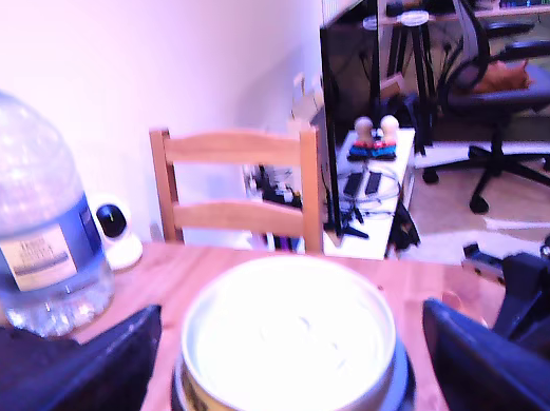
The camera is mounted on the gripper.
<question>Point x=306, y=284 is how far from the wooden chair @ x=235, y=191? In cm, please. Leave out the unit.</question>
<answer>120.3</answer>
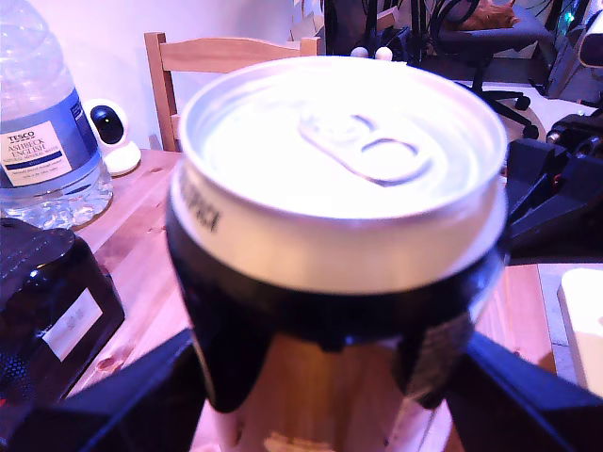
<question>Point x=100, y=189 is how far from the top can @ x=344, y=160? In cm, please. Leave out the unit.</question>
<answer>64.2</answer>
